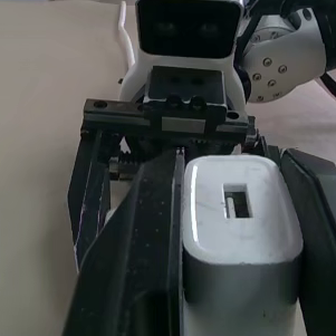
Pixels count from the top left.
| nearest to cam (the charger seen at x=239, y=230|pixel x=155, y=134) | the charger seen at x=239, y=230 |
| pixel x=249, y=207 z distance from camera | 3.3 in |
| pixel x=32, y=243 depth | 9.1 in |
